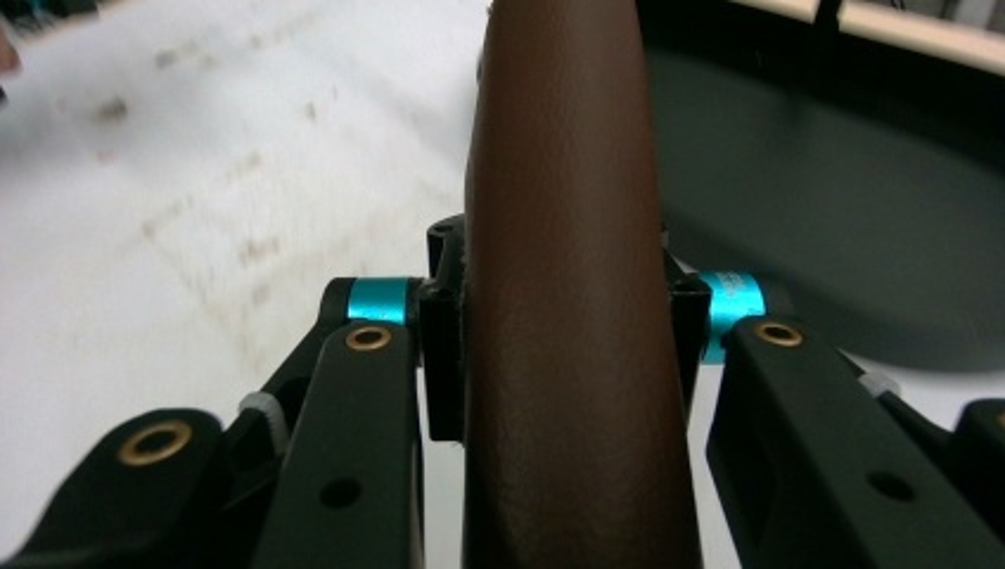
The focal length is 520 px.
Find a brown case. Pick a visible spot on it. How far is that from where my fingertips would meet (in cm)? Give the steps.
Where the fingertips would meet: pixel (542, 314), depth: about 11.2 cm
Brown case: pixel (574, 295), depth: about 7.0 cm
Forward = object depth - fingertip depth = 7.0 - 11.2 = -4.2 cm
Right of the fingertips: about 0.1 cm
Down from the fingertips: about -0.5 cm
Distance = sqrt(forward^2 + right^2 + down^2) = sqrt((-4.2)^2 + 0.1^2 + (-0.5)^2) = 4.2 cm
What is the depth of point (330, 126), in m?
0.320
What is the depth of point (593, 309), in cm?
7.0
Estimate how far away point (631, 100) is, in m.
0.083
